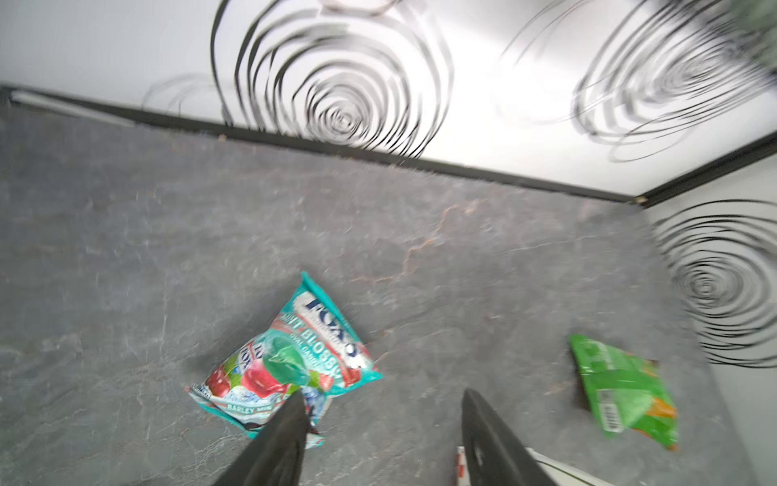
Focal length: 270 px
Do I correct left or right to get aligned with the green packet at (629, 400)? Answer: Right.
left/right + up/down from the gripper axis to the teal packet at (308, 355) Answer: 69 mm to the left; 104 mm down.
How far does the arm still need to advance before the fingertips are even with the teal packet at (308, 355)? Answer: Around 115 mm.
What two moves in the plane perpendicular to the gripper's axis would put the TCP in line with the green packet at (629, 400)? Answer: 326 mm to the right; 248 mm down.
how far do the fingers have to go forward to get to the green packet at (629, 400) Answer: Around 174 mm.
